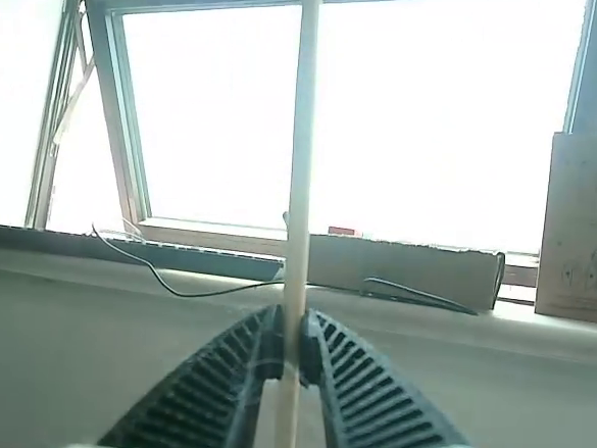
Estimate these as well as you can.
Prompt: From this vantage point, how far off is the cardboard box at (590, 232)?
A: 16.2 in
B: 7.4 in
Response: A

Prompt: Give me the range from the camera to the point at (215, 322).
A: 10.5 in
B: 63.8 in
C: 34.9 in
D: 19.1 in
Response: D

Prompt: What depth would a depth sensor at the camera report for the point at (449, 87)?
A: 55.5 in
B: 26.0 in
C: 251.9 in
D: 118.2 in
Response: B

Prompt: Of the point at (400, 344) and the point at (488, 126), which is a longer way from the camera?
A: the point at (488, 126)
B: the point at (400, 344)
Response: A

Prompt: What depth does the camera see the point at (428, 389) at?
A: 16.3 in
B: 23.5 in
C: 34.0 in
Response: A

Prompt: Who is nearer to the camera, the point at (73, 348) or the point at (466, 399)?
A: the point at (73, 348)
B: the point at (466, 399)
Response: B

Prompt: How long would a straight line from the point at (428, 389) to the cardboard box at (590, 232) be?
A: 8.1 in
B: 63.6 in
C: 16.2 in
D: 32.1 in
Response: A

Prompt: Please compute the straight-line distance between the point at (400, 344) and the point at (466, 399).
A: 2.9 in
B: 1.6 in
Response: A

